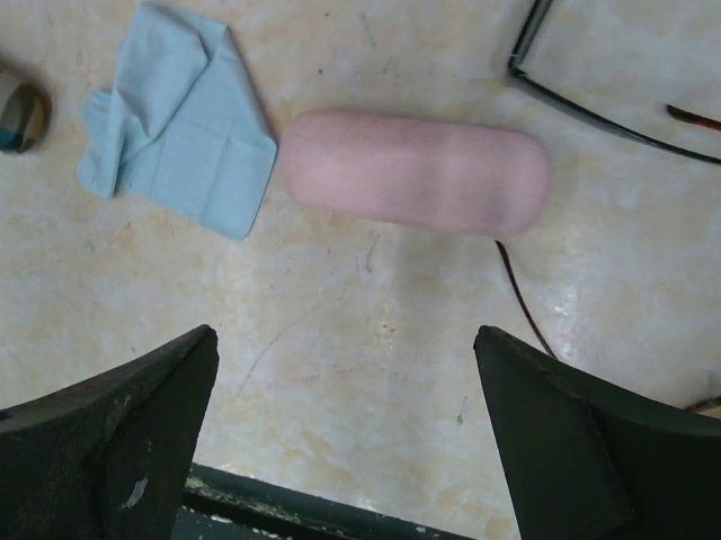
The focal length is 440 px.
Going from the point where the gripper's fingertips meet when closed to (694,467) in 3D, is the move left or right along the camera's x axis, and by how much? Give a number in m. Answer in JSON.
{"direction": "right", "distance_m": 0.046}

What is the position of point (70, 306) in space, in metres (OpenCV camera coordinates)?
(-0.246, 0.028, 0.370)

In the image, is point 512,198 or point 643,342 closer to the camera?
point 512,198

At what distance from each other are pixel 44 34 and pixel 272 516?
1.380 feet

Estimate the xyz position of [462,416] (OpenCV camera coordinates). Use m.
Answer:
(0.069, 0.096, 0.295)

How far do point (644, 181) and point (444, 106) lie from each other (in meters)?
0.124

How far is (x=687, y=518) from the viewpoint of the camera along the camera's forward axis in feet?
0.197

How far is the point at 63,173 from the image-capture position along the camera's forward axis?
1.158 ft

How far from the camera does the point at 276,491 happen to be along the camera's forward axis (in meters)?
0.347

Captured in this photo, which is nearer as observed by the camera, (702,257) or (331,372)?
(702,257)

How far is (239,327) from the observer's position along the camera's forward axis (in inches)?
13.00

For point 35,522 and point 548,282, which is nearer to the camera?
point 35,522

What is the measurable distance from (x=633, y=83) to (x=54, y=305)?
17.91 inches

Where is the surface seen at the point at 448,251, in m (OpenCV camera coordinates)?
(0.057, -0.014, 0.283)

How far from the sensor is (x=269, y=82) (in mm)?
298

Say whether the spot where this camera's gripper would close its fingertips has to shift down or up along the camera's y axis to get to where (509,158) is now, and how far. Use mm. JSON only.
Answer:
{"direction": "up", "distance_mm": 81}

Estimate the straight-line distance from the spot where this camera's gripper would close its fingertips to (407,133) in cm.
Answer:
13.9

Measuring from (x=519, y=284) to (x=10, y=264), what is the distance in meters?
0.418

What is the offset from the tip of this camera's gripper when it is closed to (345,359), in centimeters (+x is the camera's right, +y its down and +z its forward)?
(-0.7, 4.0, 16.3)

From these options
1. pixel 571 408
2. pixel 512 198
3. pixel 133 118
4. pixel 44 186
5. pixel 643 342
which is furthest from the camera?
pixel 44 186

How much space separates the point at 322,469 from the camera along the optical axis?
0.329 m

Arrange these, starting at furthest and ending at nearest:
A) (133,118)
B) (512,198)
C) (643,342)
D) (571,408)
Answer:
(133,118) > (643,342) > (512,198) > (571,408)

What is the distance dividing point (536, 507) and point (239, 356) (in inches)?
10.53

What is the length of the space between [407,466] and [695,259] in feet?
0.730

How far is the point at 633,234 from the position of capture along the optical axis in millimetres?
254

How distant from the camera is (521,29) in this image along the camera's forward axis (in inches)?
10.00

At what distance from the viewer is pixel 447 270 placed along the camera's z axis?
11.21 inches
